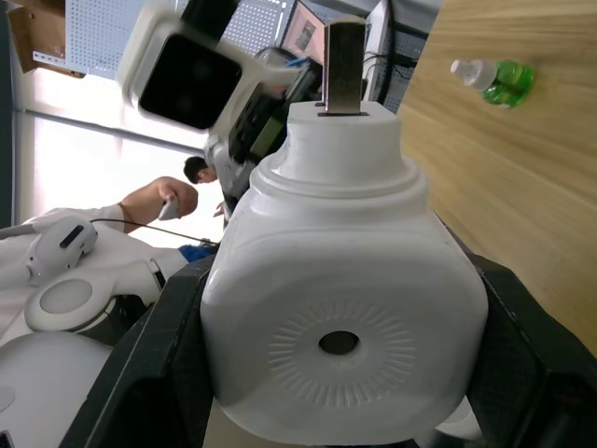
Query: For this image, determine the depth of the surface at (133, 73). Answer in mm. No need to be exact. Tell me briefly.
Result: About 163 mm from the camera.
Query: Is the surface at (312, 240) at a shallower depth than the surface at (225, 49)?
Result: yes
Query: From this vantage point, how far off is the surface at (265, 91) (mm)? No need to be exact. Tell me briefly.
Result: 185 mm.
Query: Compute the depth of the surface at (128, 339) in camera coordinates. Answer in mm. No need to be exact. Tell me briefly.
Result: The surface at (128, 339) sits about 64 mm away.
